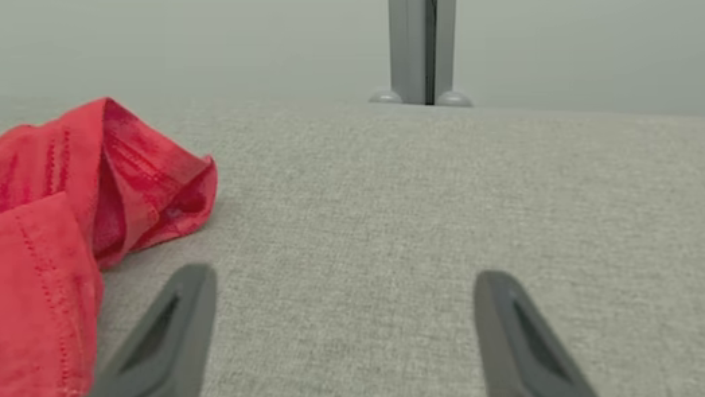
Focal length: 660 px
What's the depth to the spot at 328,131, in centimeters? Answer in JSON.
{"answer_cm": 35.8}
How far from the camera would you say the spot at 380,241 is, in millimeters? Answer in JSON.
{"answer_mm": 261}
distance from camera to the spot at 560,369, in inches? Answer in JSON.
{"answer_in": 3.4}
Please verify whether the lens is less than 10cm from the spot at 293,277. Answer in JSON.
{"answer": false}
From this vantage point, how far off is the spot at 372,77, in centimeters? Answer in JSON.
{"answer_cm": 68.1}
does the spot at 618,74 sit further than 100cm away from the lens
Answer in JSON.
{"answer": false}
